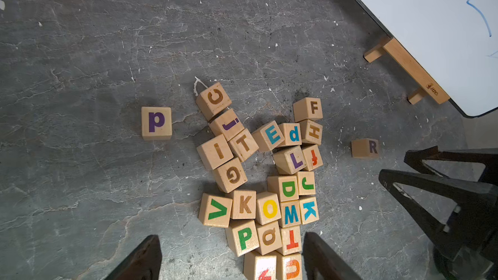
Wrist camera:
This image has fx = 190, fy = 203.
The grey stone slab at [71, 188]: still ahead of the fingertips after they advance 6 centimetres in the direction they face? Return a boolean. True
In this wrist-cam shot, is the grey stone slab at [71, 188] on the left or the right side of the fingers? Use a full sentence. With the gripper as reference, the grey stone slab at [71, 188] sits to the left.
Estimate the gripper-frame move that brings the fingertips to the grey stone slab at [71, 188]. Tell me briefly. Move 16.0 centimetres left, 3.8 centimetres down and 8.6 centimetres forward.
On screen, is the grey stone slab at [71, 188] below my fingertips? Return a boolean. False.
